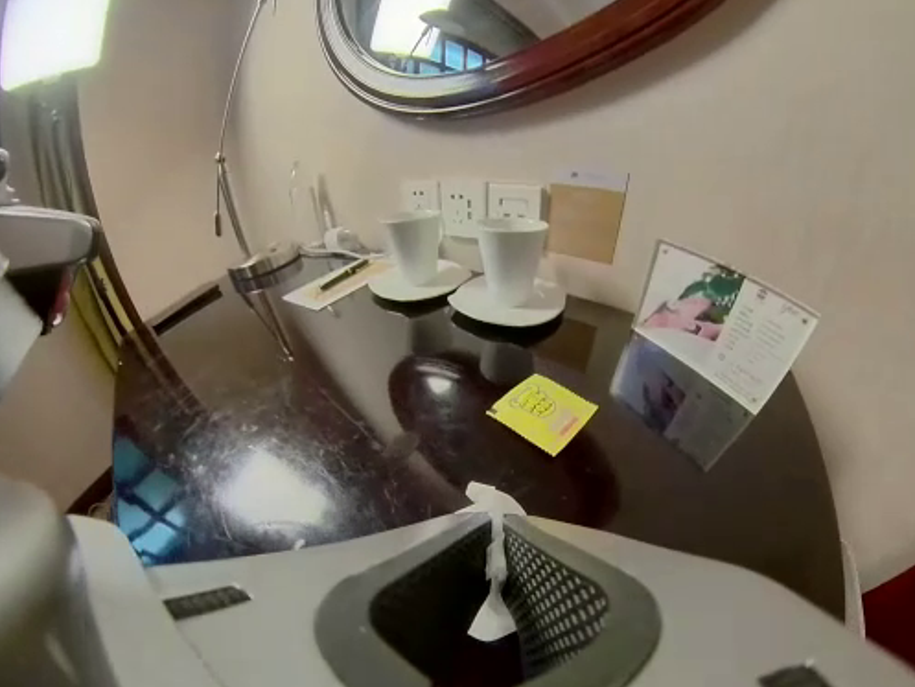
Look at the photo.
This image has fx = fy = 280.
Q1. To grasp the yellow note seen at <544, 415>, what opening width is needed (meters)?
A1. 0.065m, roughly.

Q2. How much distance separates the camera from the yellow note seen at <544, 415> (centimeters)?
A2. I'd estimate 21.3cm.

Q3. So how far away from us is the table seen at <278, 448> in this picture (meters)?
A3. Roughly 0.180m from the viewpoint.

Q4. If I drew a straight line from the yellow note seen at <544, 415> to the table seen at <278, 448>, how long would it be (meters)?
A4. Best guess: 0.212m.

